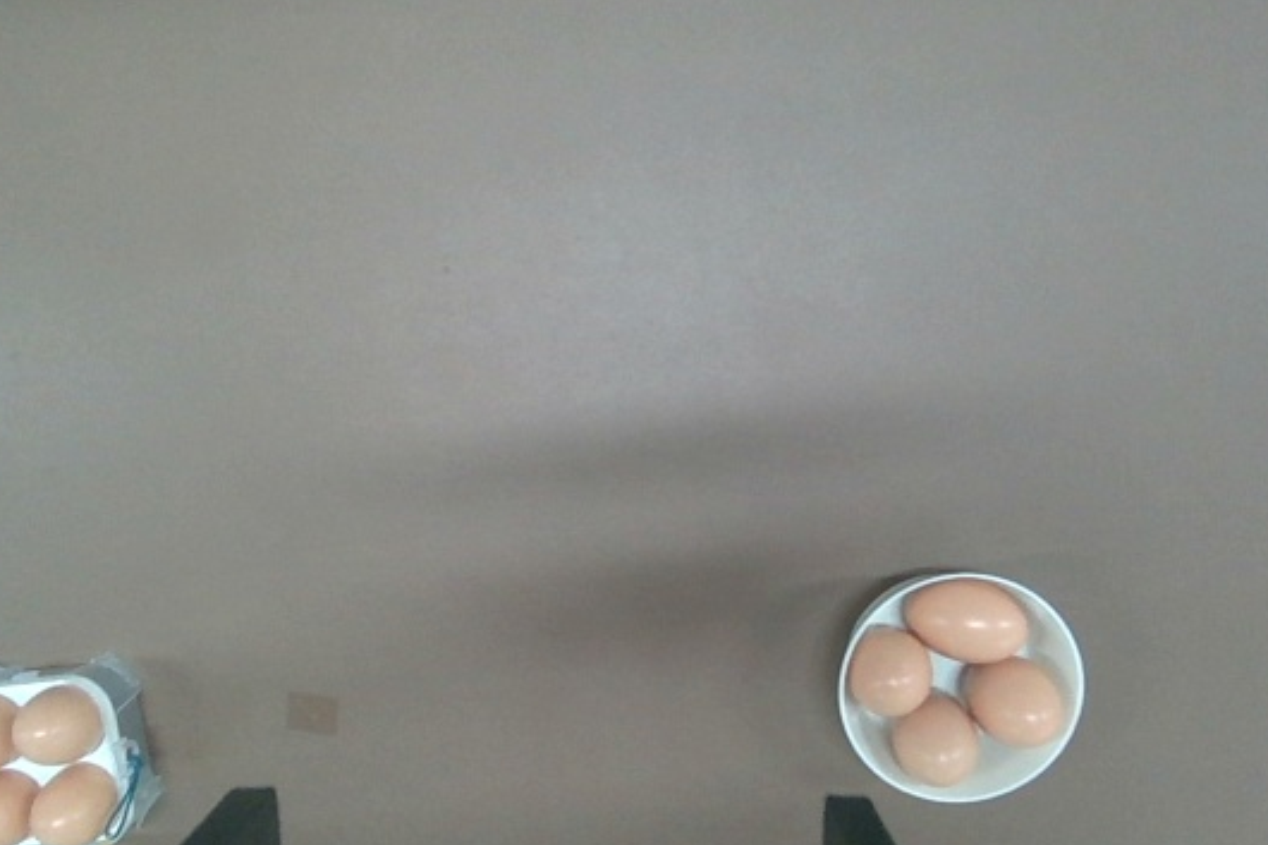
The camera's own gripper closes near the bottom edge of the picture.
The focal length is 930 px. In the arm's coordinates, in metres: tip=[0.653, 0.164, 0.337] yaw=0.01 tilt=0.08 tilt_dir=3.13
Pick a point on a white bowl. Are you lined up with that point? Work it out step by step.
White bowl: at (1006, 769)
Spot straight below the gripper: (643, 518)
Offset right in the picture ≈ 0.186 m
Offset up in the picture ≈ -0.125 m
Picture right, in the arm's axes = (cos(yaw), sin(yaw)) = (cos(0.01), sin(0.01)) = (1.000, 0.010)
Picture up, in the arm's axes = (-sin(yaw), cos(yaw)) = (-0.010, 1.000)
Move = offset right × picture right + offset up × picture up = 0.186 × (1.000, 0.010) + (-0.125) × (-0.010, 1.000) = (0.187, -0.123) m
Goal = tip + move = (0.653, 0.164) + (0.187, -0.123) = (0.840, 0.041) m
Distance to move = √(0.187² + (-0.123)²) = 0.224 m
Lined up (within 0.02 m)? 0.224 ≥ 0.02, so no
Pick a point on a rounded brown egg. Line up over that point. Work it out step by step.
Rounded brown egg: at (58, 726)
Spot straight below the gripper: (643, 518)
Offset right in the picture ≈ -0.311 m
Offset up in the picture ≈ -0.105 m
Picture right, in the arm's axes = (cos(yaw), sin(yaw)) = (cos(0.01), sin(0.01)) = (1.000, 0.010)
Picture up, in the arm's axes = (-sin(yaw), cos(yaw)) = (-0.010, 1.000)
Move = offset right × picture right + offset up × picture up = -0.311 × (1.000, 0.010) + (-0.105) × (-0.010, 1.000) = (-0.310, -0.108) m
Goal = tip + move = (0.653, 0.164) + (-0.310, -0.108) = (0.343, 0.056) m
Distance to move = √((-0.310)² + (-0.108)²) = 0.328 m
Lined up already (within 0.02 m)? 0.328 ≥ 0.02, so no
